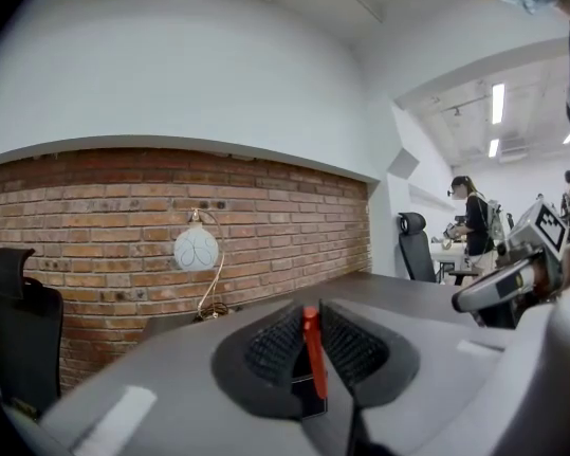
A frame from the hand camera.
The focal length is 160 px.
From the lens, pixel 313,95 is about 0.78 metres away.
From the lens, pixel 334,219 is about 0.97 metres away.
From the lens, pixel 343,249 is about 1.00 metres away.
From the lens, pixel 446,247 is about 1.24 metres away.
